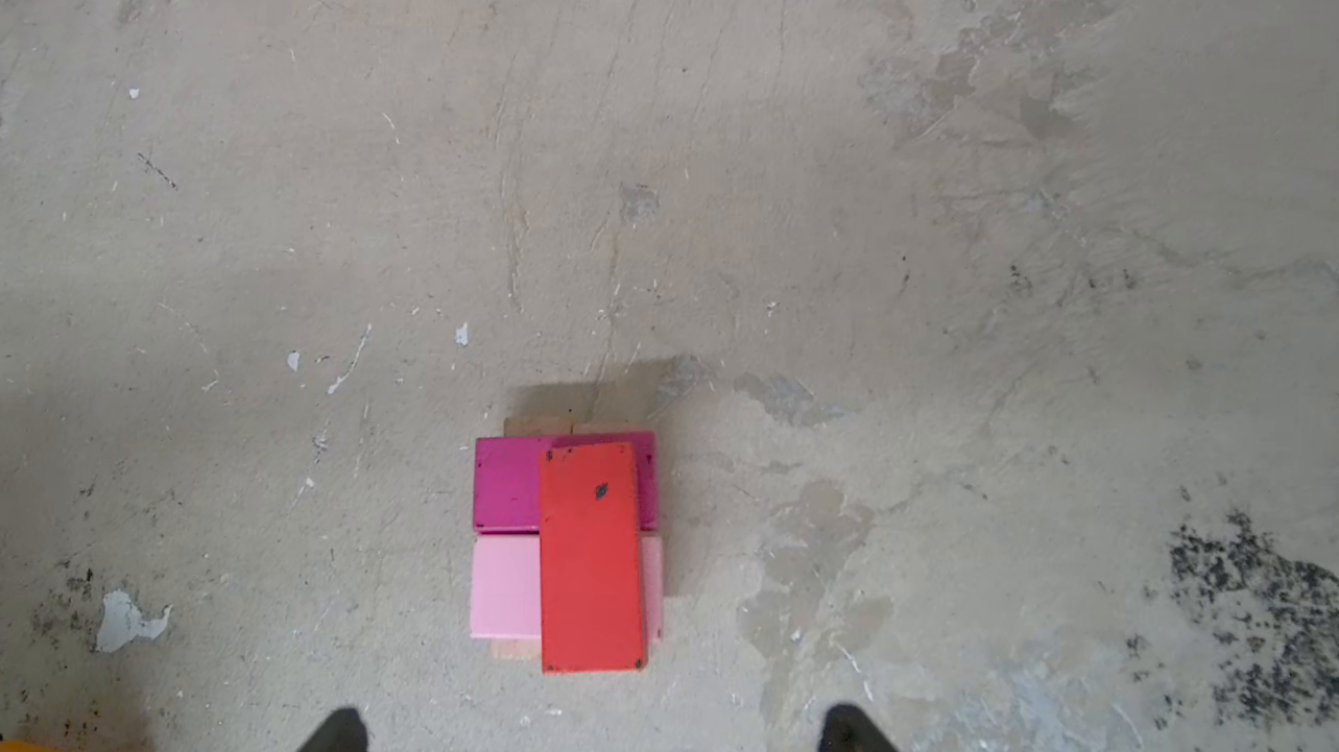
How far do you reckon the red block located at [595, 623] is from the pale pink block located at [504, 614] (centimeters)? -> approx. 3.4 centimeters
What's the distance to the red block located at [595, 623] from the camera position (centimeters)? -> approx. 20.1 centimeters
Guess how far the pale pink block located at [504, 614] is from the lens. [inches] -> approx. 8.6 inches
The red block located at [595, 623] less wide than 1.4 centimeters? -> nope
